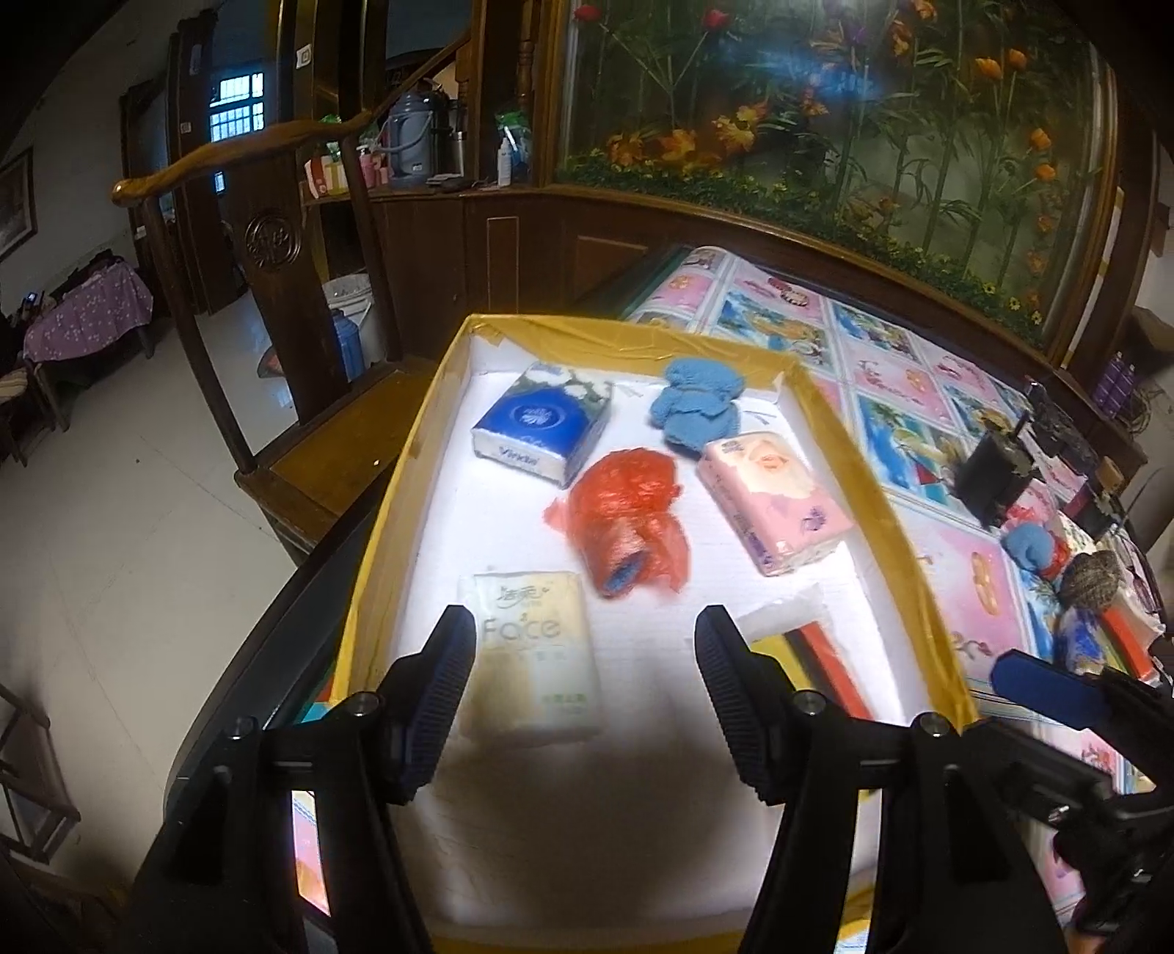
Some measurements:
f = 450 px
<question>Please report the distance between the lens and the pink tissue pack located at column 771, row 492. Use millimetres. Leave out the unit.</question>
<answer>211</answer>
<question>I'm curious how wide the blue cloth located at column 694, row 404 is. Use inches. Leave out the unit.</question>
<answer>2.0</answer>
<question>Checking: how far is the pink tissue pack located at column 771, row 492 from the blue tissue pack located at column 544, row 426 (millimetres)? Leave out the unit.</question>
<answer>118</answer>
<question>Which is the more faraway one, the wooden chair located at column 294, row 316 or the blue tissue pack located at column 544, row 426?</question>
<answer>wooden chair</answer>
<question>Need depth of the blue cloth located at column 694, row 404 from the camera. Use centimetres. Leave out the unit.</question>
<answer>24.5</answer>
